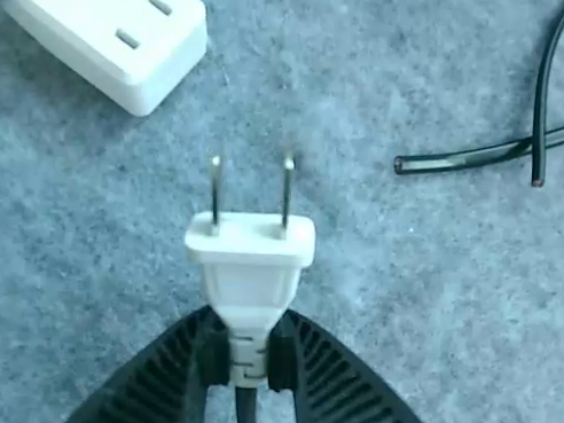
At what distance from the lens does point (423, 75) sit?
155 mm

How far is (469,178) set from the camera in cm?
15.3

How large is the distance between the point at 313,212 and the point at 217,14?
6.2 centimetres

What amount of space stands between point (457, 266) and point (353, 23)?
0.077 m

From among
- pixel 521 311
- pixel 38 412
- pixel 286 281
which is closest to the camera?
pixel 286 281

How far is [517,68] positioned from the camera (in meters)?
0.161

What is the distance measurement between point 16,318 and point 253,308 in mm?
61

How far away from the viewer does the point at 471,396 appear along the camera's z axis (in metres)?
0.144

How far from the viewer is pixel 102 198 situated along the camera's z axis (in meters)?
0.134

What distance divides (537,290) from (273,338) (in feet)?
0.282

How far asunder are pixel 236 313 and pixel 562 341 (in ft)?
0.334

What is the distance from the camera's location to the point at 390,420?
0.087 metres

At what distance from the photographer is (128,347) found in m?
0.130

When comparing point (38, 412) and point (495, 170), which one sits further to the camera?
point (495, 170)

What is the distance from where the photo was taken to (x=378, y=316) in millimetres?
142

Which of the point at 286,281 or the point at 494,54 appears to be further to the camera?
the point at 494,54

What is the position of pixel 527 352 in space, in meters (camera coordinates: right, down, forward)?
(0.071, 0.041, 0.148)

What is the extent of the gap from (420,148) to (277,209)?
46 mm

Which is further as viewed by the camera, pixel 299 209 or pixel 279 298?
pixel 299 209

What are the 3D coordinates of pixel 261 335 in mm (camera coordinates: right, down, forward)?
(-4, 27, 112)

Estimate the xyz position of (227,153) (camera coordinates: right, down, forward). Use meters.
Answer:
(-0.015, -0.016, 0.142)

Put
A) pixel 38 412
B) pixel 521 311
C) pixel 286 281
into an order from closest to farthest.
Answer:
pixel 286 281 → pixel 38 412 → pixel 521 311

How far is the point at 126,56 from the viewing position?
4.75 inches
